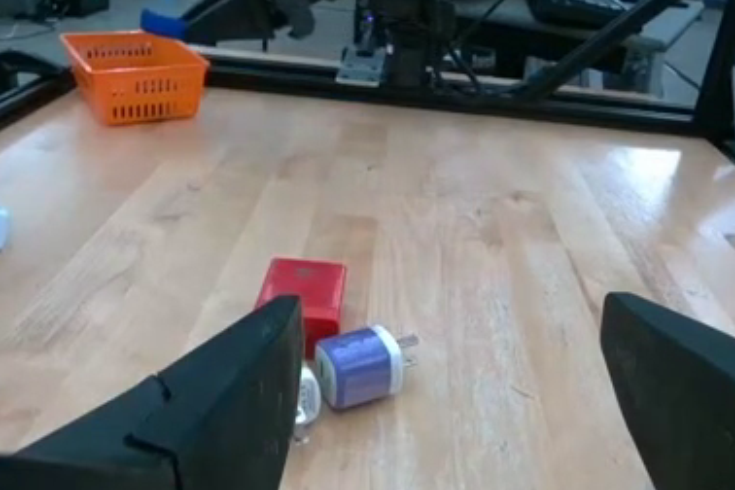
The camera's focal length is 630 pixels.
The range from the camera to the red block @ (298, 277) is 34.7 cm.
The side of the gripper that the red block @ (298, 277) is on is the left.
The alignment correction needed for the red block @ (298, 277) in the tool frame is 6.2 cm to the left and 10.0 cm down.
